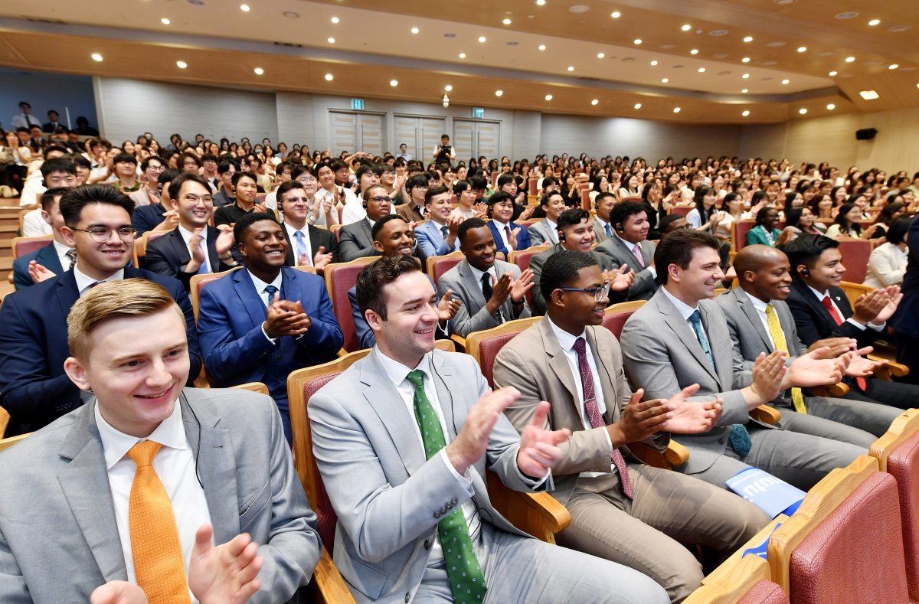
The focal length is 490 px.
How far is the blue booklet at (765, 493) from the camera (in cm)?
165.8
